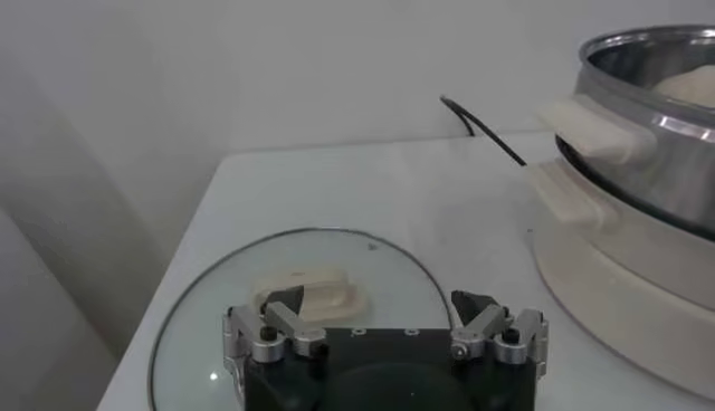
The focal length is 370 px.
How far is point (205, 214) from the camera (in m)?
0.51
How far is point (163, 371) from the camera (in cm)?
31.9
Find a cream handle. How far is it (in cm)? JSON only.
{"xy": [604, 136], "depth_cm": 24.1}
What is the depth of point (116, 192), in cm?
67.4
